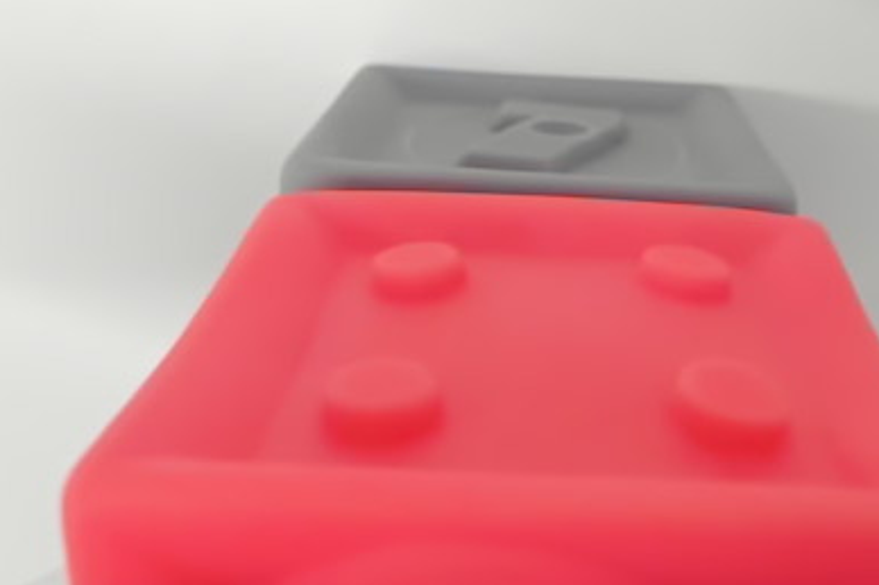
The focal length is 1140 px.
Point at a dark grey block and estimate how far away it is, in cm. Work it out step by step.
Pixel: (408, 128)
Opposite edges: (315, 126), (761, 147)
Span in pixels = √((761 − 315)² + (147 − 126)²) = 446 px
Actual span ≈ 5.7 cm
Depth = focal length × actual span / span in pixels = 1140 × 5.7 / 446 = 14.6 cm
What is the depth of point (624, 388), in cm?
8.0
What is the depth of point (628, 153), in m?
0.14
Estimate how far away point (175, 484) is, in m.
0.07
